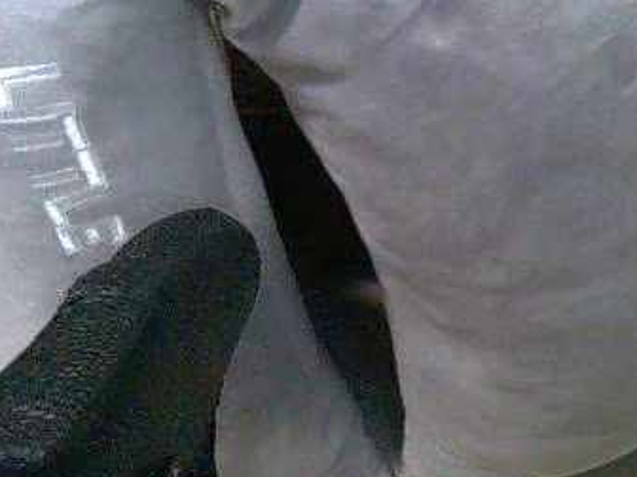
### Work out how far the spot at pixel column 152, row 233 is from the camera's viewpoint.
9.1 centimetres

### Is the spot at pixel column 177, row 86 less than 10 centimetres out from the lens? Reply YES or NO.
NO

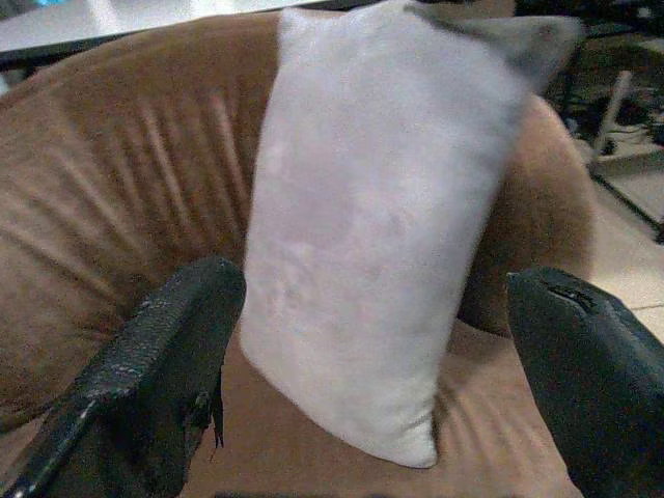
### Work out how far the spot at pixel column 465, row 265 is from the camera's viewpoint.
35.9 centimetres

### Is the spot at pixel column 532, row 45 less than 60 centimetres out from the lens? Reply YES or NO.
YES

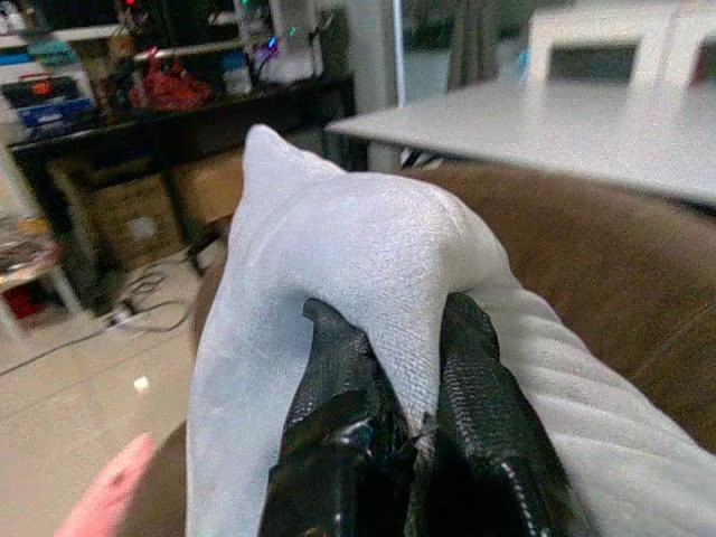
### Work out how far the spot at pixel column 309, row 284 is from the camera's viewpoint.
8.7 centimetres

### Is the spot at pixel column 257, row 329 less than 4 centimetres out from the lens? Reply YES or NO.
NO

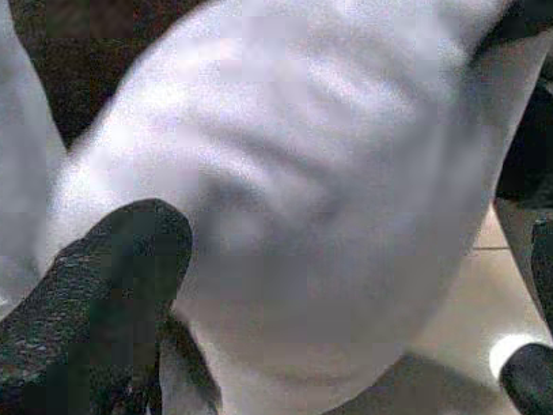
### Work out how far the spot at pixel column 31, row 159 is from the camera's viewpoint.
26.7 centimetres

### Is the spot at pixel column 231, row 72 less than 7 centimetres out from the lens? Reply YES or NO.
NO

